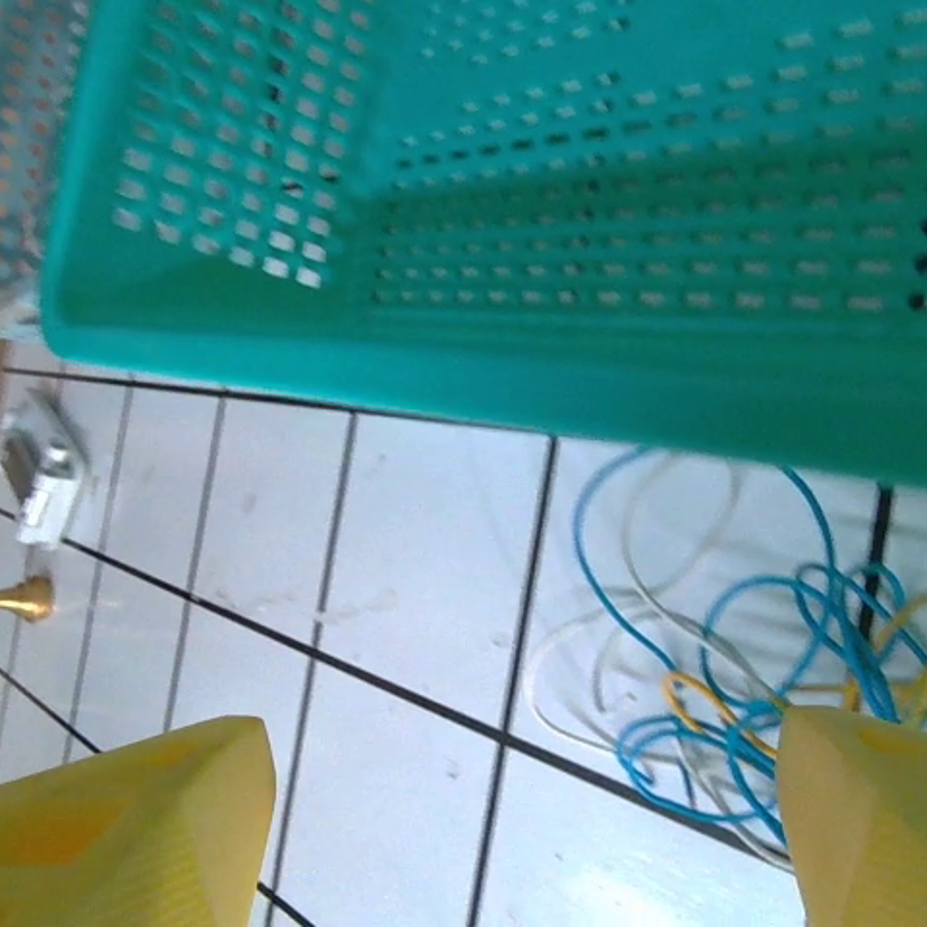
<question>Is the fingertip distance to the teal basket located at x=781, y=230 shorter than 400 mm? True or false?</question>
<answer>true</answer>
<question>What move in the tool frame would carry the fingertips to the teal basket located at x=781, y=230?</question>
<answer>72 mm right, 39 mm up and 145 mm forward</answer>
